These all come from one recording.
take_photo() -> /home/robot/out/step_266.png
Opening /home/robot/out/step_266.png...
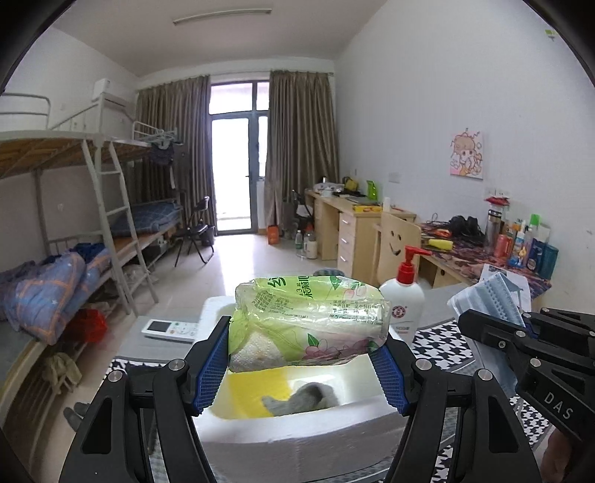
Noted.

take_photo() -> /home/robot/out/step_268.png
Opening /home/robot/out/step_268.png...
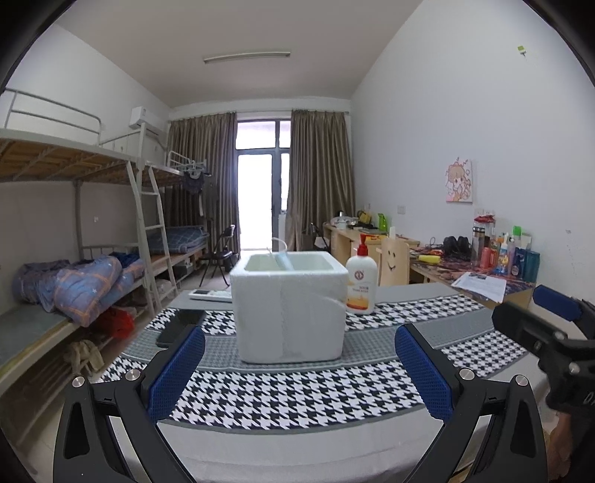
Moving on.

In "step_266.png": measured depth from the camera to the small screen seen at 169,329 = 0.4 metres.
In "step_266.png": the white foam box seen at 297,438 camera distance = 0.1 metres.
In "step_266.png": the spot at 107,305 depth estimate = 1.4 metres.
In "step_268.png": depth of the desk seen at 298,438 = 0.2 metres.
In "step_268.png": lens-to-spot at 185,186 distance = 2.6 metres.
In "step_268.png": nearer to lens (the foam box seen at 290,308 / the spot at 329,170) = The foam box seen at 290,308.
